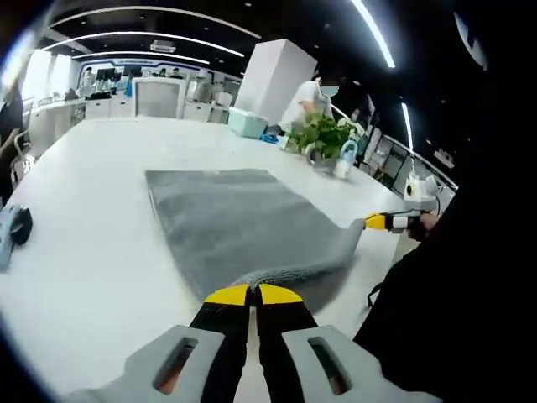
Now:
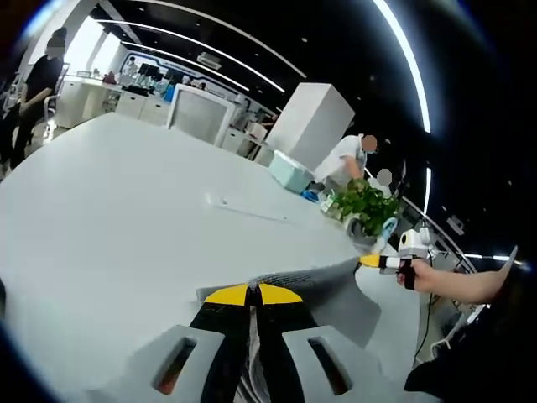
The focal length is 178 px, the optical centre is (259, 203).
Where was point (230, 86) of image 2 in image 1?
[190, 63]
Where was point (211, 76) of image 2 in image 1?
[169, 60]
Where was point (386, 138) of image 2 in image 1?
[353, 80]
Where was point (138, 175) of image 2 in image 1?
[114, 149]
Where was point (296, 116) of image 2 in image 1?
[258, 75]
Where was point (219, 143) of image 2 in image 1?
[180, 116]
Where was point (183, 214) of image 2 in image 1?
[146, 160]
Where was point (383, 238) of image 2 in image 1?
[346, 161]
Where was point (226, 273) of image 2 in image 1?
[172, 182]
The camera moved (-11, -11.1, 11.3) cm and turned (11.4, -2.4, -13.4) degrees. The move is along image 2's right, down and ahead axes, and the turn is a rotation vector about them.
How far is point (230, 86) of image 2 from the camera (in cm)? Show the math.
Same point in image 1: (190, 63)
Lens distortion: too large to triangulate
Depth by eye ≈ 540.6 cm
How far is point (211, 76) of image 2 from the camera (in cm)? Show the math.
Same point in image 1: (169, 60)
Lens distortion: too large to triangulate
Depth by eye ≈ 497.6 cm
